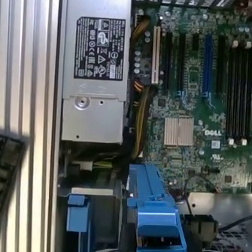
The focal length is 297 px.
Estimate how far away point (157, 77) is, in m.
0.45
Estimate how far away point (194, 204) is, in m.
0.46
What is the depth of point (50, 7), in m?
0.47
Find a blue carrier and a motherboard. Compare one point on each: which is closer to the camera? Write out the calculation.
Blue carrier: at (156, 234), depth ≈ 12.6 cm
Motherboard: at (232, 86), depth ≈ 46.3 cm
Depths: 12.6 < 46.3
Closer: blue carrier
